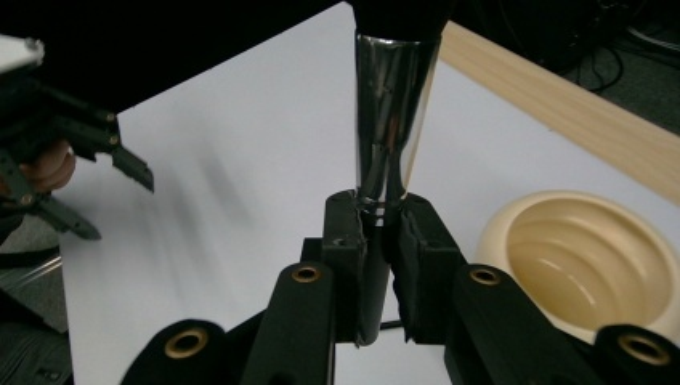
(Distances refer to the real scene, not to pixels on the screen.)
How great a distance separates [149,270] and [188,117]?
0.222m

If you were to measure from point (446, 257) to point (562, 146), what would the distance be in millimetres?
340

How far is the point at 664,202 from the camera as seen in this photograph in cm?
29.6

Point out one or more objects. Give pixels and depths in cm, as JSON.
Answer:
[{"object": "shiny metal ferrule", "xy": [393, 113], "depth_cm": 7.4}, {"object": "cream round holder", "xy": [579, 257], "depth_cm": 24.0}, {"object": "wooden strip", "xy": [562, 113], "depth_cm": 39.8}]

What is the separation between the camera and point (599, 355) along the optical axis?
0.182 feet

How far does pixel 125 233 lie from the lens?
382 millimetres

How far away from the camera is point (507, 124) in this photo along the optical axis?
1.217 feet

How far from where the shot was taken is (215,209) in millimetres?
378

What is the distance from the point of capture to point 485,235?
0.677 ft

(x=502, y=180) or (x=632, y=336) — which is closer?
(x=632, y=336)

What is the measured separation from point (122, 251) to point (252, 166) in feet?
0.537

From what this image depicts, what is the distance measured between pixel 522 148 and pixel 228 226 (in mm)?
310

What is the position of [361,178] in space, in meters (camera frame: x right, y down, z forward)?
(0.006, -0.003, 0.088)

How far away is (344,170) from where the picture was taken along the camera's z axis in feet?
1.233

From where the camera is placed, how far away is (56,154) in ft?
0.975

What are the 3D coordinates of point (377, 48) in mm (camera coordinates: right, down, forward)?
(7, -27, 66)

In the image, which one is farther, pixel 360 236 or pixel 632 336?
pixel 360 236

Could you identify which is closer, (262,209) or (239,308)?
(239,308)
